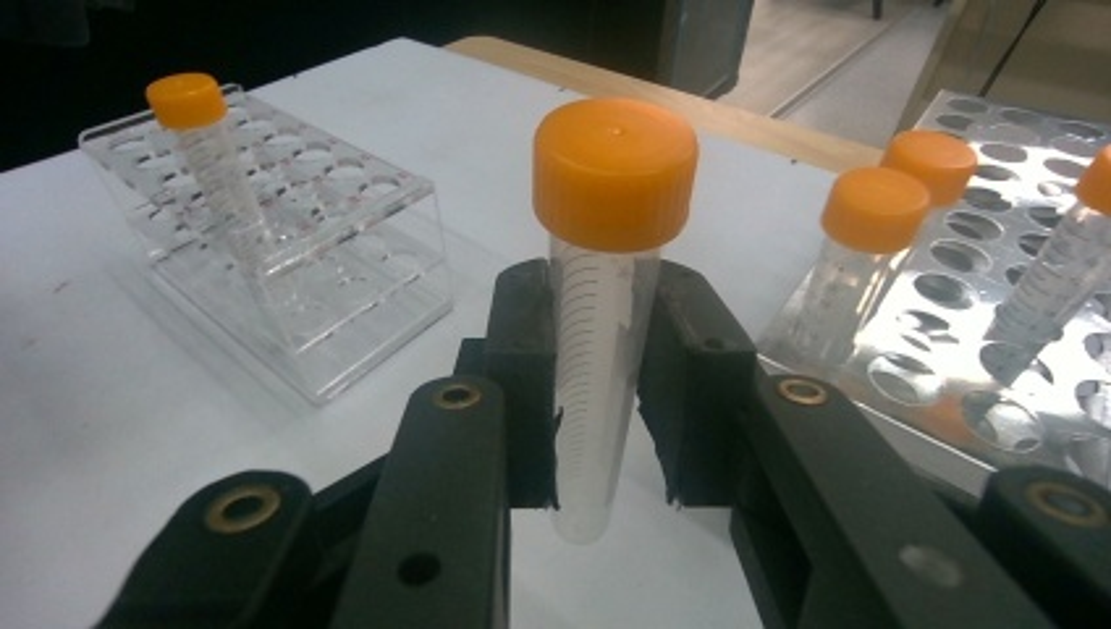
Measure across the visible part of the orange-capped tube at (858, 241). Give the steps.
True size ~ 5.8 cm
Edge pixels: (802, 359), (893, 170)
Size in pixels = sqrt((893 - 802)**2 + (359 - 170)**2) = 210 px
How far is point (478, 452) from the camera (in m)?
0.062
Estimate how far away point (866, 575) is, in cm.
4.7
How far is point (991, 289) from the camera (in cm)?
18.4
